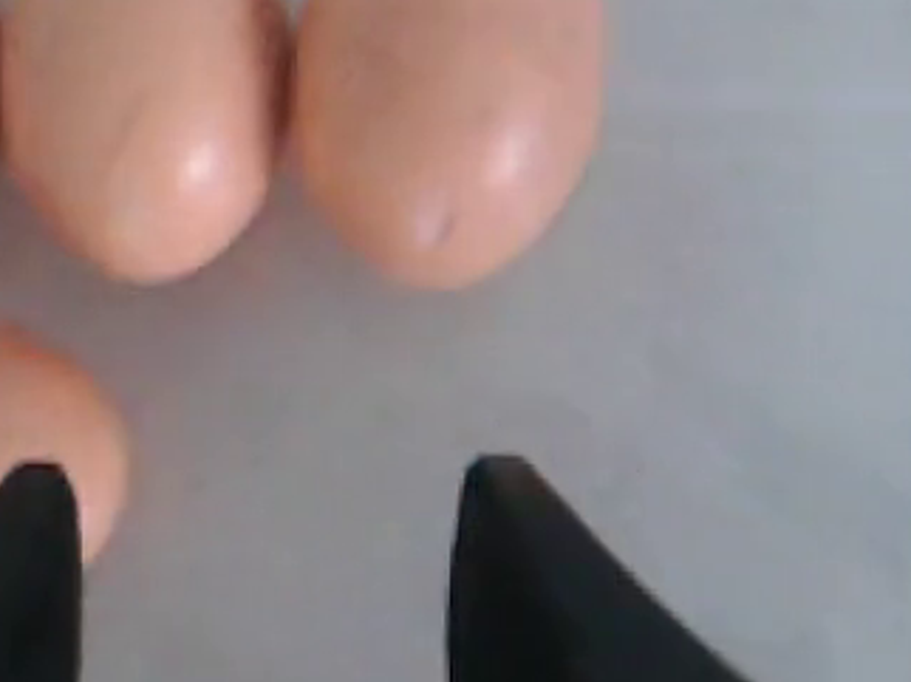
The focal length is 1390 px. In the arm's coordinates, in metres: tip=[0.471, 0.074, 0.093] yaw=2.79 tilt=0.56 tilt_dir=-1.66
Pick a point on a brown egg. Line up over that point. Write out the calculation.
Brown egg: at (448, 83)
Spot straight below the gripper: (354, 511)
Error right in the image ≈ 0.016 m
Error up in the image ≈ 0.056 m
Image right, in the arm's axes = (cos(yaw), sin(yaw)) = (cos(2.79), sin(2.79)) = (-0.939, 0.344)
Image up, in the arm's axes = (-sin(yaw), cos(yaw)) = (-0.344, -0.939)
Move = error right × image right + error up × image up = 0.016 × (-0.939, 0.344) + 0.056 × (-0.344, -0.939) = (-0.034, -0.047) m
New position = tip + move = (0.471, 0.074) + (-0.034, -0.047) = (0.437, 0.027) m
Distance to move = √((-0.034)² + (-0.047)²) = 0.058 m
Lined up before the move (within 0.02 m)? 0.058 ≥ 0.02, so no
